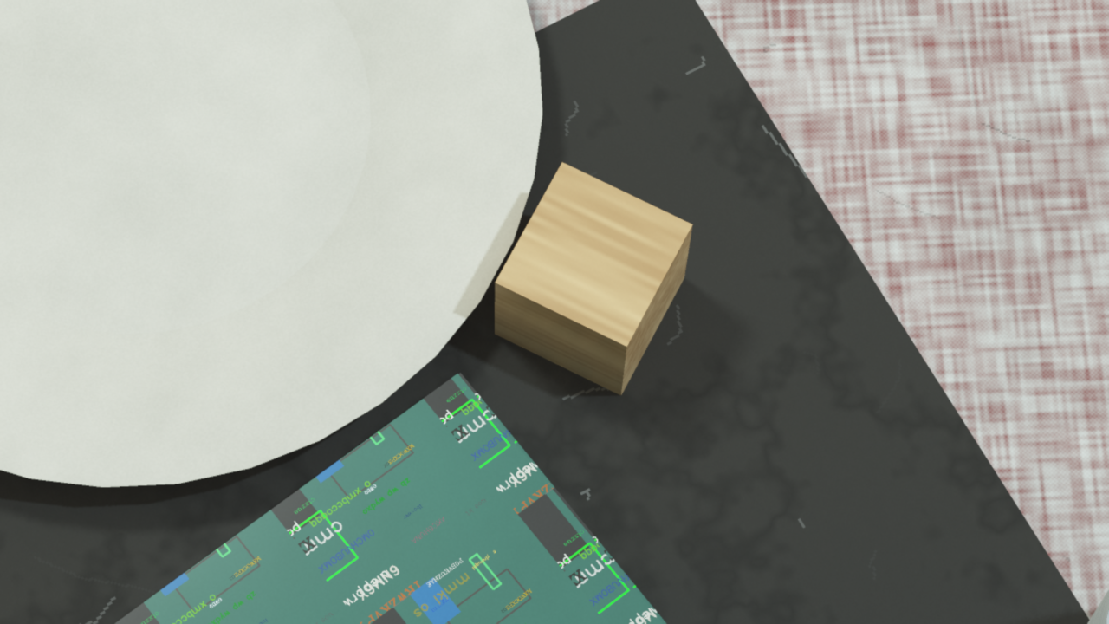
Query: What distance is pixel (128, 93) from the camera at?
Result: 103.6 centimetres
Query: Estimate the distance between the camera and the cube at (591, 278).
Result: 97.6 centimetres
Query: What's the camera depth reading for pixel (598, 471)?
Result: 100.0 centimetres
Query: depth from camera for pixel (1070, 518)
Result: 99.9 centimetres
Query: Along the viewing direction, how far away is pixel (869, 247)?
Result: 102.8 centimetres
